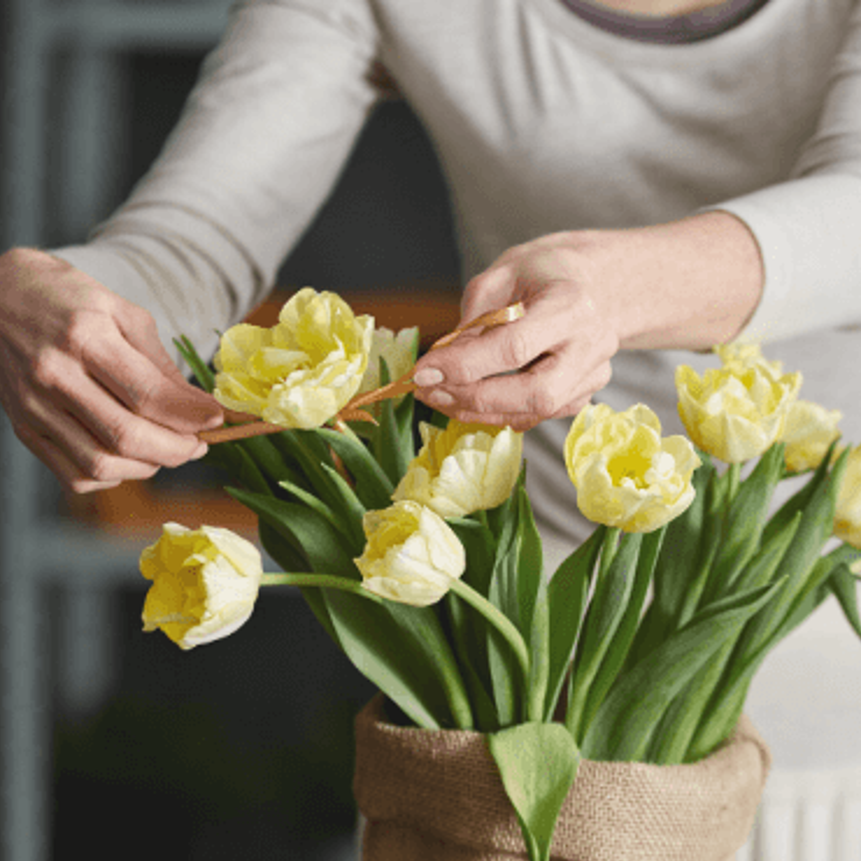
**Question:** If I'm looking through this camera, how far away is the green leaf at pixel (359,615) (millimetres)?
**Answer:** 744

